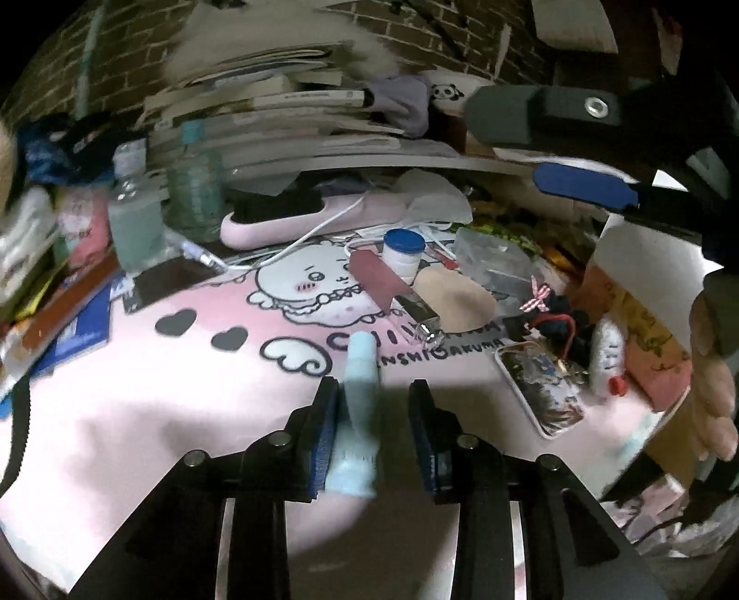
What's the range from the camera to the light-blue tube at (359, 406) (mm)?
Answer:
114 millimeters
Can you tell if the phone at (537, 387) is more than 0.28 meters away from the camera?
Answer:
no
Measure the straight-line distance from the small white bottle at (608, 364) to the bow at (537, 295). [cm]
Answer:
7.5 centimeters
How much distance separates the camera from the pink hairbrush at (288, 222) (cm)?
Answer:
22.3 centimeters
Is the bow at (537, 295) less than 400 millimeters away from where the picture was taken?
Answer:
yes
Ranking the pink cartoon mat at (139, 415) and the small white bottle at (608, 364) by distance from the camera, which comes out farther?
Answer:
the small white bottle
